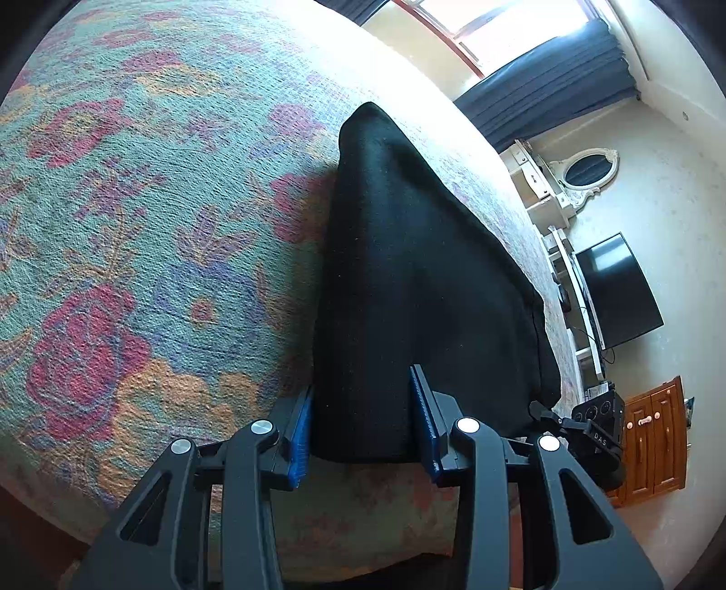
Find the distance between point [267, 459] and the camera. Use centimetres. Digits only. 6.6
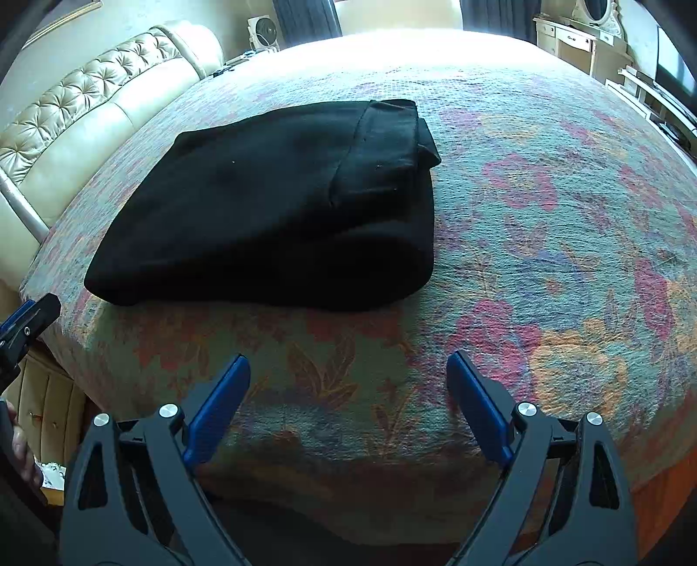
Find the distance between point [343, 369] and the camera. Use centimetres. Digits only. 13.4
